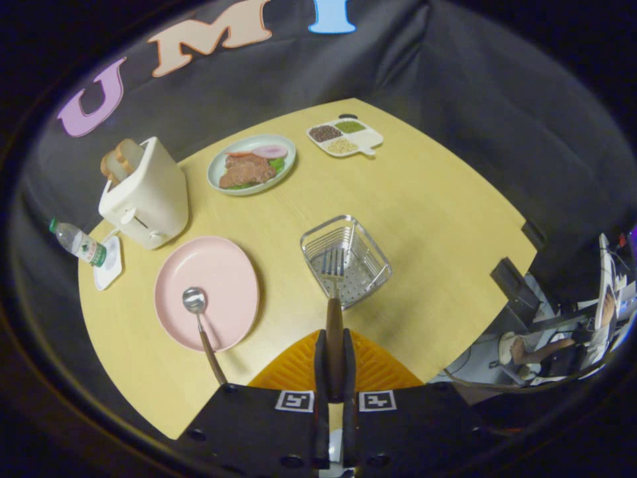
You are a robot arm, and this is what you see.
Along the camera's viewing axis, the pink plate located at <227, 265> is 341 mm out.
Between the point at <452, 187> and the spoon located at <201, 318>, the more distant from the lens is the point at <452, 187>.
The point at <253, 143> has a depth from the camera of 494 mm.
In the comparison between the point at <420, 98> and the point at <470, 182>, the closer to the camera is the point at <470, 182>.
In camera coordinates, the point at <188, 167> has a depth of 490 mm.
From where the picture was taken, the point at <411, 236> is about 364 mm away.
